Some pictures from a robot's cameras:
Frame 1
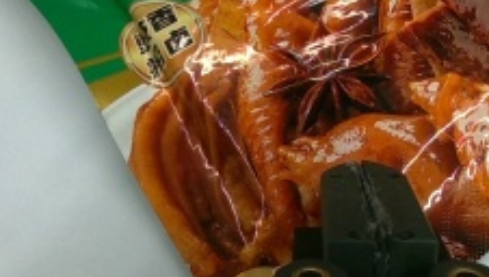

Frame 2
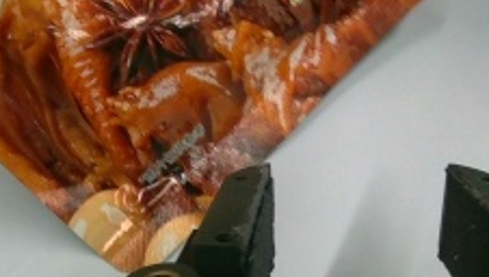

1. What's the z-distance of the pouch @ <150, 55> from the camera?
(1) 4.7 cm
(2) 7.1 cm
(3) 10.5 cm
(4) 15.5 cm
(4)
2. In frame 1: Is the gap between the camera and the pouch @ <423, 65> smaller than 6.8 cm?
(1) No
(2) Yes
(1)
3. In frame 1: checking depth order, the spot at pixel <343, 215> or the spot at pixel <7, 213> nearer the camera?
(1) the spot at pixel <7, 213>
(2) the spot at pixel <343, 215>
(2)
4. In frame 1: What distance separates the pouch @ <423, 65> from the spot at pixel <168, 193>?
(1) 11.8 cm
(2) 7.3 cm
(2)
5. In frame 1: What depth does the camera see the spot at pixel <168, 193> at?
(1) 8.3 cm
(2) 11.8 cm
(2)
